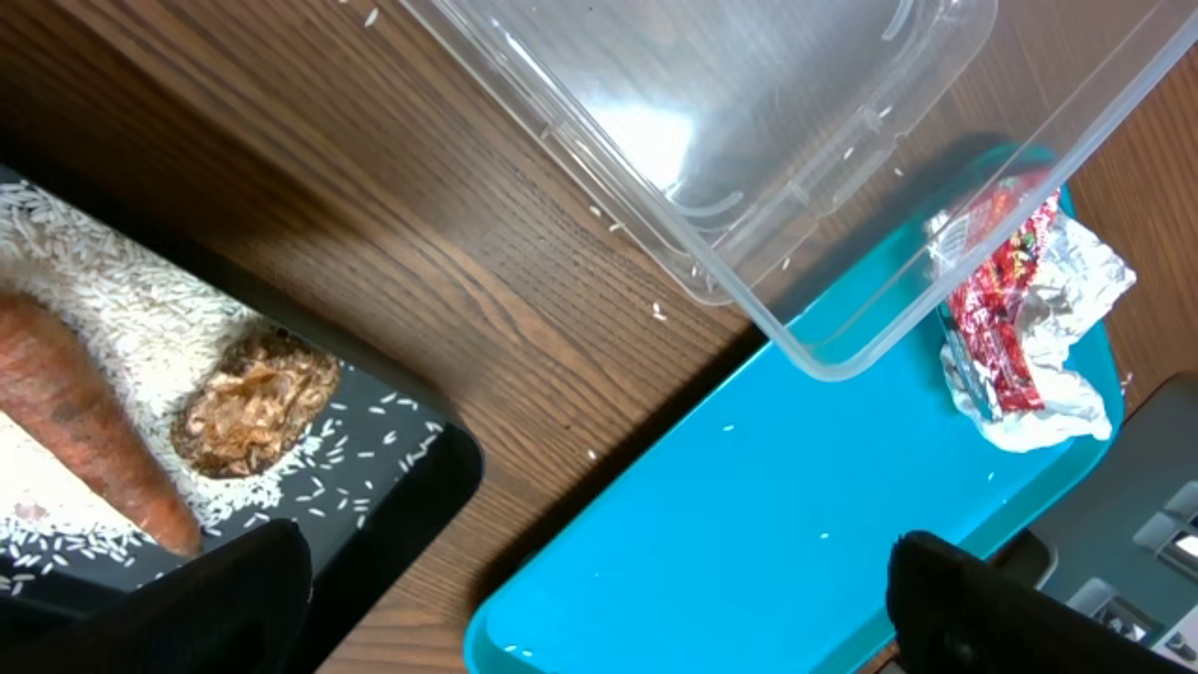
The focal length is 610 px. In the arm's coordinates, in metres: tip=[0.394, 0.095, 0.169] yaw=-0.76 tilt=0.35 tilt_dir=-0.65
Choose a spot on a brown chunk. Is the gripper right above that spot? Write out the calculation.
Brown chunk: at (268, 390)
Going straight down, the gripper lands at: (453, 255)
Offset right in the image ≈ -0.071 m
Offset up in the image ≈ -0.037 m
Image right, in the arm's axes = (cos(yaw), sin(yaw)) = (cos(-0.76), sin(-0.76)) = (0.725, -0.689)
Image up, in the arm's axes = (-sin(yaw), cos(yaw)) = (0.689, 0.725)
Move = offset right * image right + offset up * image up = -0.071 * (0.725, -0.689) + (-0.037) * (0.689, 0.725) = (-0.077, 0.022) m
Target = tip + move = (0.394, 0.095) + (-0.077, 0.022) = (0.317, 0.117) m
Length of the move = sqrt((-0.077)^2 + 0.022^2) = 0.080 m
Lined up (within 0.02 m)? 0.080 >= 0.02, so no
